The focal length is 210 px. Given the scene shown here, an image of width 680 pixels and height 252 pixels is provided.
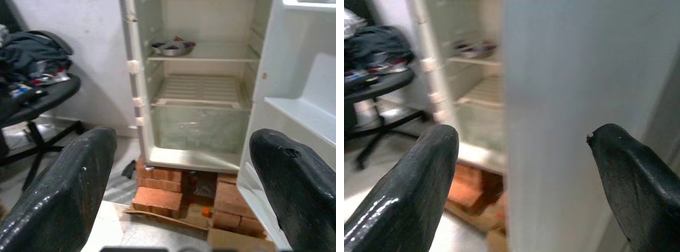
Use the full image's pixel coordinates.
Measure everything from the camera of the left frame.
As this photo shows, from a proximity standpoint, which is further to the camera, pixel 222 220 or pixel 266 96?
pixel 222 220

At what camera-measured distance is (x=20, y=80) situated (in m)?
0.900

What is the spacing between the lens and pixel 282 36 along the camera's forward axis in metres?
0.435

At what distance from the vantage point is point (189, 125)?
85.8 centimetres

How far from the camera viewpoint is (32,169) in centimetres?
110.1

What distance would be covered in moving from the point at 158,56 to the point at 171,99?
16.2cm

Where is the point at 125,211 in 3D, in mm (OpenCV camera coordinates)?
(-193, 367, 938)

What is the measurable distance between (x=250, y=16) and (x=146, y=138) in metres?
0.611

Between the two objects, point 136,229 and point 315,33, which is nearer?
point 315,33

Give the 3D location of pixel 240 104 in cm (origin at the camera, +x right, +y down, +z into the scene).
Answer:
(25.5, -8.0, 77.0)

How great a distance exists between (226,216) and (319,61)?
1.962 feet

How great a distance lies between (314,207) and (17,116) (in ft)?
3.327

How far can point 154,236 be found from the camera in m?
0.859

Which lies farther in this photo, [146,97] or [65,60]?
[65,60]

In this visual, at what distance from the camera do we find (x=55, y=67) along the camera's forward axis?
996 mm

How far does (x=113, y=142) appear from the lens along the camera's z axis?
0.324 feet

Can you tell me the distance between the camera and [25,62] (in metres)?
0.924
